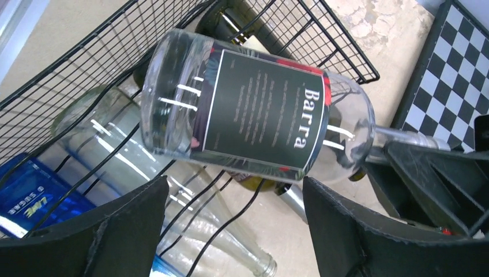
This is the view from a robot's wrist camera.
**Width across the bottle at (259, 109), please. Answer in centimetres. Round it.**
8 cm

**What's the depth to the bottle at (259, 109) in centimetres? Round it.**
15 cm

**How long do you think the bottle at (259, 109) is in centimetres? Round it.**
16 cm

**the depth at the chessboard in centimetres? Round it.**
45 cm

